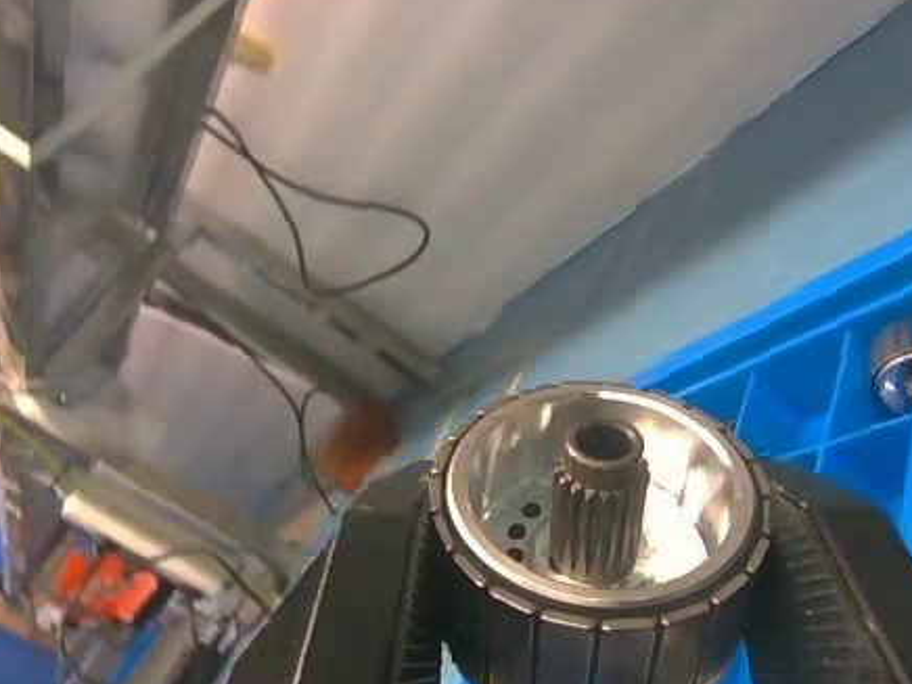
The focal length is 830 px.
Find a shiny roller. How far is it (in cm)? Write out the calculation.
Position in the image: (599, 570)
Edge pixels: (446, 559), (762, 559)
Span in the image = 762 − 446 = 316 px
Actual span ≈ 3.0 cm
Distance from the camera = focal length × actual span ÷ span in the image = 830 × 3.0 ÷ 316 = 7.9 cm
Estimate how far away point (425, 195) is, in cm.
87.6
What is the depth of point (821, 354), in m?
0.345
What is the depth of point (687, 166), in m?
0.746
